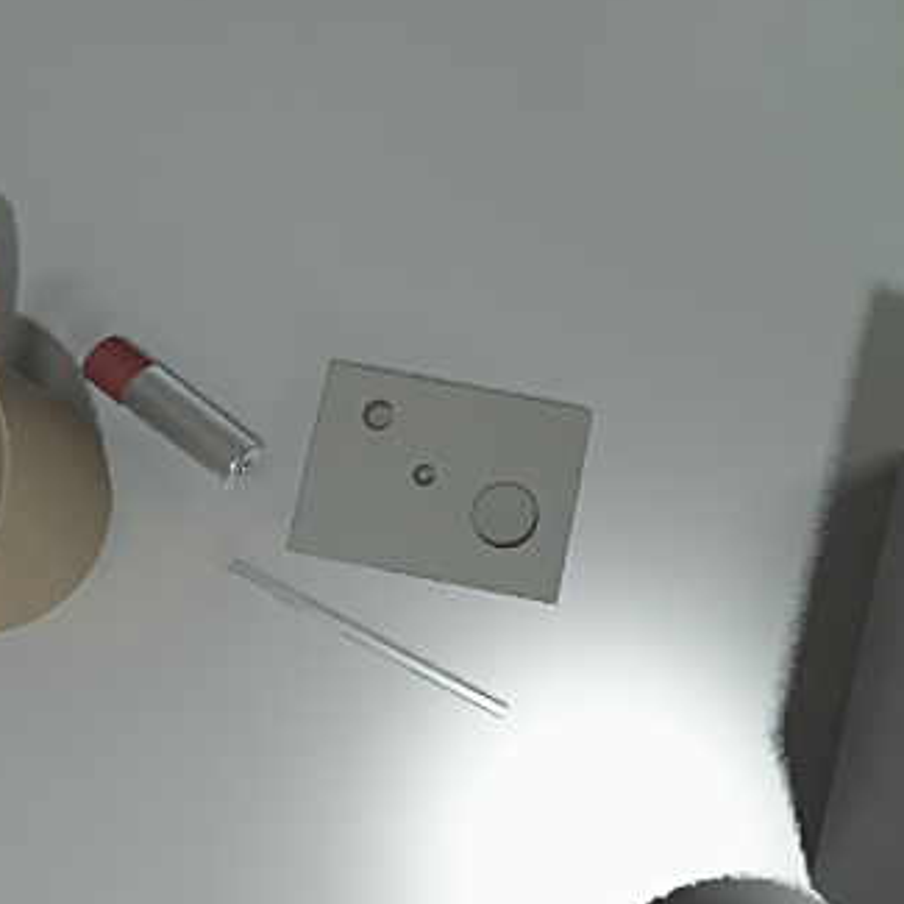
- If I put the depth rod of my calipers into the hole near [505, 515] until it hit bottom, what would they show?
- About 7mm
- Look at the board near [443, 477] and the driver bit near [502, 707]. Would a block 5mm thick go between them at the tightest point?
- Yes
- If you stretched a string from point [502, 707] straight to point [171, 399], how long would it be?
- About 117mm
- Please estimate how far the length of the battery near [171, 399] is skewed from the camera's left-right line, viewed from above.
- About 38°
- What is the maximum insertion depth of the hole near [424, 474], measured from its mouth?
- About 8mm
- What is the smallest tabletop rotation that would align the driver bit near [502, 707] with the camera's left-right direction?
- About 28°
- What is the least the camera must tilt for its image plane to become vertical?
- About 80°
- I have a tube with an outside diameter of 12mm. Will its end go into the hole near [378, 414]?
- No
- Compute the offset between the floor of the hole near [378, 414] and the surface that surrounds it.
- About 9mm
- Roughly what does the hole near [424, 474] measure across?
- About 6mm
